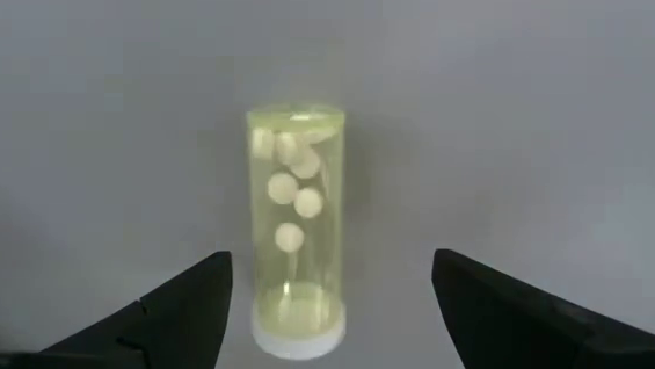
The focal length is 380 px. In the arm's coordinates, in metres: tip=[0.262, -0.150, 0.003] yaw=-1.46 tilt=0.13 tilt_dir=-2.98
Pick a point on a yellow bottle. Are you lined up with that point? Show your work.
Yellow bottle: pixel (298, 226)
Going straight down, the gripper lands at: (343, 271)
Error right in the picture: about -0.012 m
Error up in the picture: about 0.015 m
Picture right, in the arm's axes = (cos(yaw), sin(yaw)) = (cos(-1.46), sin(-1.46)) = (0.111, -0.994)
Picture up, in the arm's axes = (-sin(yaw), cos(yaw)) = (0.994, 0.111)
Move = error right * picture right + error up * picture up = -0.012 * (0.111, -0.994) + 0.015 * (0.994, 0.111) = (0.014, 0.014) m
Target = tip + move = (0.262, -0.150) + (0.014, 0.014) = (0.276, -0.136) m
Length of the move = sqrt(0.014^2 + 0.014^2) = 0.01980 m
Lined up (within 0.02 m)? 0.01980 < 0.02, so yes
